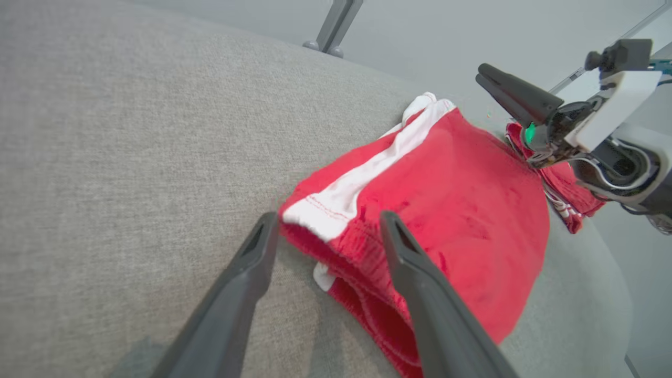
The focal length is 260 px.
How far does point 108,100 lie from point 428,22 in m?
0.74

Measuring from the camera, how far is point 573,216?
364 mm

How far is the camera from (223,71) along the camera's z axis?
0.648 ft

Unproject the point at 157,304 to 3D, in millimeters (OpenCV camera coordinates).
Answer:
(-73, 43, 104)

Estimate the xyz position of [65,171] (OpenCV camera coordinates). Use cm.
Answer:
(-12.2, -1.3, 11.2)

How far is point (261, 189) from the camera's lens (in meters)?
0.15

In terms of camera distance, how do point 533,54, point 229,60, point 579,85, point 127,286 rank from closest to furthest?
1. point 127,286
2. point 229,60
3. point 533,54
4. point 579,85

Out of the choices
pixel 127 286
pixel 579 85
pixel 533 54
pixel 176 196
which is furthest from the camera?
pixel 579 85

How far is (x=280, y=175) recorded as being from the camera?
0.17m

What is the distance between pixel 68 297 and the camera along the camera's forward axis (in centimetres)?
9.2

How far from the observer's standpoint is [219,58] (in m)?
0.20

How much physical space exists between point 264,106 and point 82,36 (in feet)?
0.40

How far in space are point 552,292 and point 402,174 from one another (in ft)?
0.74

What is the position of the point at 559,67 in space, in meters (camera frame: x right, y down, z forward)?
(0.848, -0.500, 0.923)

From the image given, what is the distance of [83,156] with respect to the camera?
11.9 cm

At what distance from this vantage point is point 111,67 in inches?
6.04

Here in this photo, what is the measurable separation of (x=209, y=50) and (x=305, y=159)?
12.5cm

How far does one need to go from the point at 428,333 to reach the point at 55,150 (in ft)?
0.56

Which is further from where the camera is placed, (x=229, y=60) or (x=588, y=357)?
(x=588, y=357)

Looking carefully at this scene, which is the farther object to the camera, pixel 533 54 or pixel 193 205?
pixel 533 54

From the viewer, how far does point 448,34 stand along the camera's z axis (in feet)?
2.27

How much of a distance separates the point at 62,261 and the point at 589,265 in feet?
1.79

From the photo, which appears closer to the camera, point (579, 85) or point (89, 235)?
point (89, 235)
